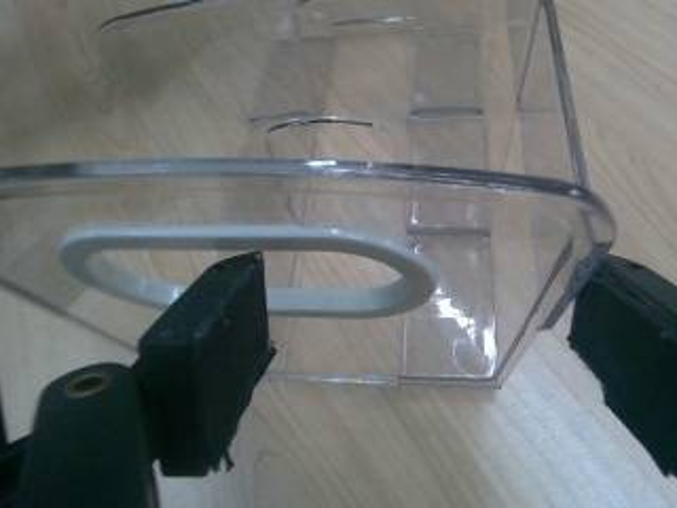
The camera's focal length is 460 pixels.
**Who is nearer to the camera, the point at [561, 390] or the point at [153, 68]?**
The point at [561, 390]

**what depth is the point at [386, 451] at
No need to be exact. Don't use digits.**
One hundred eighty-six millimetres

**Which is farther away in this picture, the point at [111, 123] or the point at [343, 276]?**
The point at [111, 123]

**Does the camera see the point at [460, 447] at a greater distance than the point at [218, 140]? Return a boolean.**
False

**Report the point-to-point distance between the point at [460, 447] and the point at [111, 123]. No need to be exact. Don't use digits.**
Two hundred ninety-two millimetres

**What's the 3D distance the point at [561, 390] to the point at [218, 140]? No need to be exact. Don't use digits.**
Two hundred thirty-five millimetres

